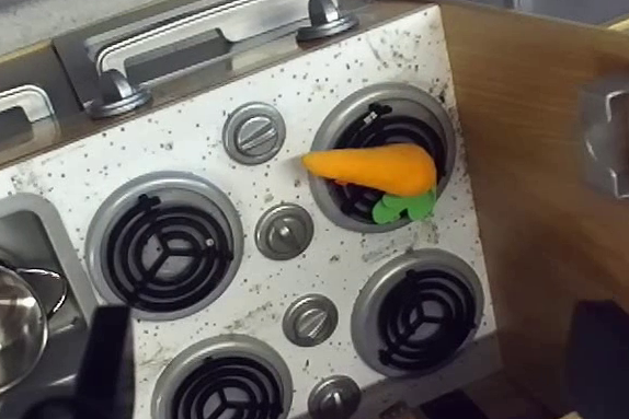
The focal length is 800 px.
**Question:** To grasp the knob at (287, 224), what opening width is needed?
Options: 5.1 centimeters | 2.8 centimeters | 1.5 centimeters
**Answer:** 5.1 centimeters

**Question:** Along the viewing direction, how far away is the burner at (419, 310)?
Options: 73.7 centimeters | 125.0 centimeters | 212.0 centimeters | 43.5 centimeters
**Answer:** 73.7 centimeters

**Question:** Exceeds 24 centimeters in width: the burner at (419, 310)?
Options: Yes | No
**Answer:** No

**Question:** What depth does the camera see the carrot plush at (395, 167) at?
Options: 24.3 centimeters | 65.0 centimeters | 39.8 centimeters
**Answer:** 65.0 centimeters

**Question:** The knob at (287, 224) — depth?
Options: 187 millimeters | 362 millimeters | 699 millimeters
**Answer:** 699 millimeters

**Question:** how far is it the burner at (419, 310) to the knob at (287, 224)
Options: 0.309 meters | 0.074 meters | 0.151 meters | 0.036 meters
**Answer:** 0.151 meters

